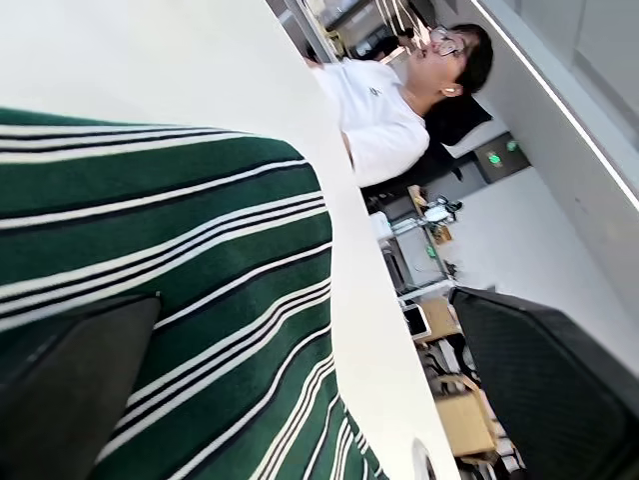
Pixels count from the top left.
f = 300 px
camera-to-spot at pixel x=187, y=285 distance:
107 millimetres
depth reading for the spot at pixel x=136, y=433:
81 millimetres
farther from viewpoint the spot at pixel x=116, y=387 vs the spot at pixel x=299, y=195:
the spot at pixel x=299, y=195
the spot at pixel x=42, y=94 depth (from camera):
92 millimetres
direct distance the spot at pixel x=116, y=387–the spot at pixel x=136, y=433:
22 millimetres
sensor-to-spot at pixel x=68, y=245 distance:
83 millimetres
